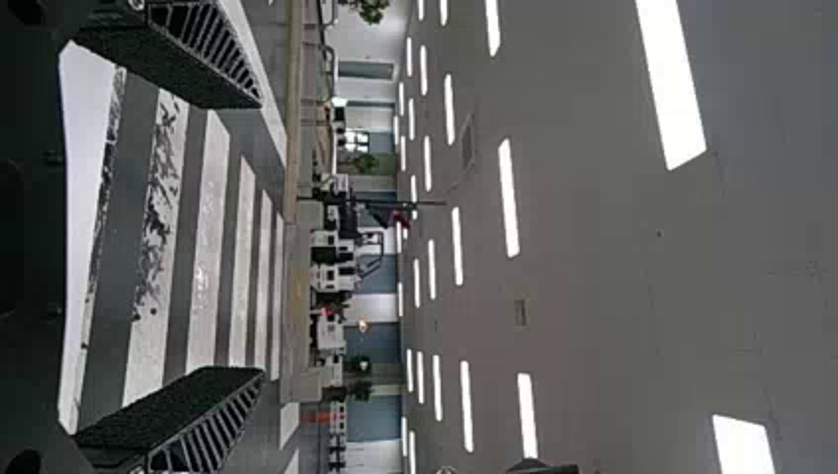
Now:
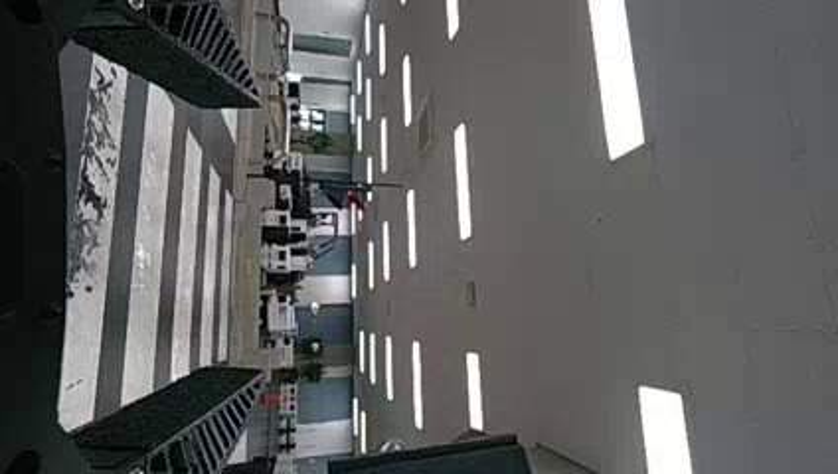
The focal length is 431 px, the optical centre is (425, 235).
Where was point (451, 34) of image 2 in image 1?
[492, 50]
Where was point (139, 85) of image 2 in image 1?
[197, 117]
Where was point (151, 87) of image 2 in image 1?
[209, 119]
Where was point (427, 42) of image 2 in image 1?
[468, 60]
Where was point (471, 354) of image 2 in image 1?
[522, 375]
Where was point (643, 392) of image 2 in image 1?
[718, 422]
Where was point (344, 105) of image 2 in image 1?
[388, 126]
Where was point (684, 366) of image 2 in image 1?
[766, 394]
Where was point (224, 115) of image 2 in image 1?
[275, 142]
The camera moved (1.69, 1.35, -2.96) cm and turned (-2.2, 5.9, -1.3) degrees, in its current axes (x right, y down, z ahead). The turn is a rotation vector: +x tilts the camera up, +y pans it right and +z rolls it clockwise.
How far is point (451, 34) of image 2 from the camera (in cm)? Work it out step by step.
Match in image 1: (492, 50)
Lens distortion: small
Without the rotation = (492, 50) rotated by (2.2, -5.9, 1.3) degrees = (452, 33)
Disparity in x = 452 − 451 = 1 px, too small to triangulate
Depth by eye ≈ 518.5 cm
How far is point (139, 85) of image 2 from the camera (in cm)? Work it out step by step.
Match in image 1: (197, 117)
Lens distortion: small
Without the rotation = (197, 117) rotated by (2.2, -5.9, 1.3) degrees = (137, 85)
Disparity in x = 137 − 139 = -2 px, too small to triangulate
Depth by eye ≈ 279.0 cm
